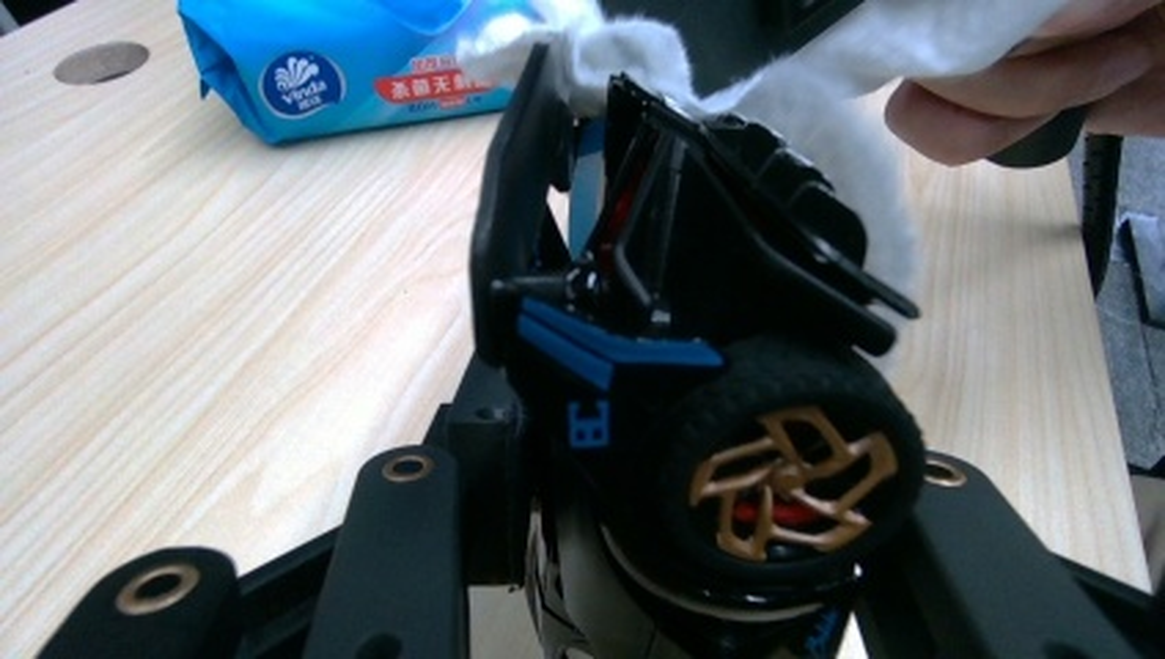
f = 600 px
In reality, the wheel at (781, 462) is 2.9 centimeters wide.
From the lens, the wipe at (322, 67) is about 26.3 centimeters away.
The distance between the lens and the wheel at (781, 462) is 6.2 centimeters.
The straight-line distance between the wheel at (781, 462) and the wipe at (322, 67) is 27.6 centimeters.
